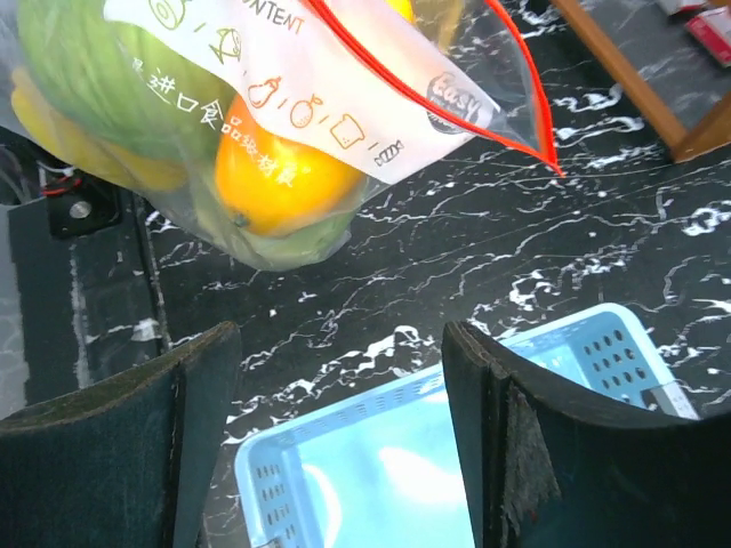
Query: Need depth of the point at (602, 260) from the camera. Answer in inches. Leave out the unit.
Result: 16.7
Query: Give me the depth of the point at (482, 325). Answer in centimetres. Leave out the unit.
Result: 40.4
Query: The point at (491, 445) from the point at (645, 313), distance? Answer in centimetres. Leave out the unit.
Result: 37.7
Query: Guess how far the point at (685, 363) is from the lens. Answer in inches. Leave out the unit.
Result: 15.2
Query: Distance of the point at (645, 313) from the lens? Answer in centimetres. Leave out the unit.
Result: 40.4
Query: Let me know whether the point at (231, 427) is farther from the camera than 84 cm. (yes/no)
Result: No
